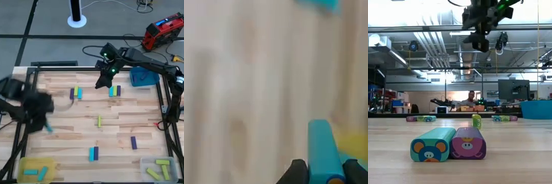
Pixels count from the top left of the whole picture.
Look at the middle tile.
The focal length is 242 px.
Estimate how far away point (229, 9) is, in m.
0.341
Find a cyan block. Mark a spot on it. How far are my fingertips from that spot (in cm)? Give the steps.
Where the fingertips would meet: pixel (327, 170), depth: about 11.0 cm
Cyan block: pixel (324, 170), depth: about 9.1 cm
Ahead = object depth - fingertip depth = 9.1 - 11.0 = -1.9 cm
Right of the fingertips: about -0.3 cm
Down from the fingertips: about -0.3 cm
Straight-line distance = sqrt(ahead^2 + right^2 + down^2) = sqrt((-1.9)^2 + (-0.3)^2 + (-0.3)^2) = 1.9 cm
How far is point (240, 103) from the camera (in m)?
0.360
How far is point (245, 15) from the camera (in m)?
0.350
